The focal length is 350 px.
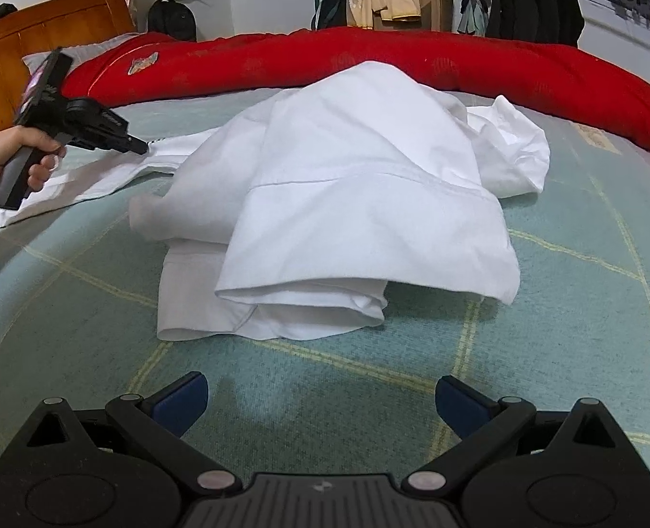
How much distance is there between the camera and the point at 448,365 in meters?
0.168

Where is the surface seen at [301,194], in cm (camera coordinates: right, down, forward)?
(-1.0, -3.1, 15.5)

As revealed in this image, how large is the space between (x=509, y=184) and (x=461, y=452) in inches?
9.15

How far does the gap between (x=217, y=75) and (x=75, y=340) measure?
27.80 inches

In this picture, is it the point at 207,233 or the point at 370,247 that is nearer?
the point at 370,247

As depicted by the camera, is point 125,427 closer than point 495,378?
Yes

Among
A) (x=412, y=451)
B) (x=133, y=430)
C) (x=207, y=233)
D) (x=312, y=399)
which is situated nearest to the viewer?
(x=133, y=430)

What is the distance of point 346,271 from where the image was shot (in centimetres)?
13.6

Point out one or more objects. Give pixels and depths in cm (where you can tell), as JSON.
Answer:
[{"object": "pale green blanket", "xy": [574, 329], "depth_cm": 18.2}, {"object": "long red quilt roll", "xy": [478, 68], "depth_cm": 56.6}, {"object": "black backpack", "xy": [172, 15], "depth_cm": 146.3}, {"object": "white shirt", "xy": [348, 195], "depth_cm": 14.9}, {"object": "wooden headboard", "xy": [9, 46]}]

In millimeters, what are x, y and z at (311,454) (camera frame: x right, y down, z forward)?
(-6, 83, 140)

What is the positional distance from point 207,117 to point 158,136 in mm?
95

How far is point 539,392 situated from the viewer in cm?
15.3

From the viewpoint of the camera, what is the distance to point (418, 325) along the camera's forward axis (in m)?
0.187

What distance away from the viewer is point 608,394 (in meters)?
0.146

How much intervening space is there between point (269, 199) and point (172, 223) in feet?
0.213

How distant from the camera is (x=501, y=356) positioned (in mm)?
170

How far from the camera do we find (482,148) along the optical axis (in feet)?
0.709

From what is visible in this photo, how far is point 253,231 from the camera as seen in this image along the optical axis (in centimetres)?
15.4
